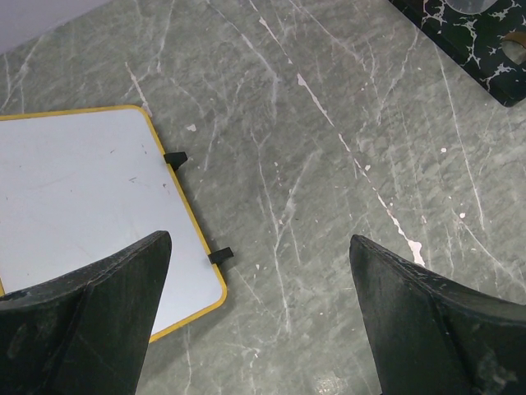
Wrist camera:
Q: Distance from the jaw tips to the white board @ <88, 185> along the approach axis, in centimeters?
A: roughly 17.0 centimeters
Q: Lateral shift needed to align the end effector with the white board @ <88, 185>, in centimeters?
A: left by 20.7 centimeters
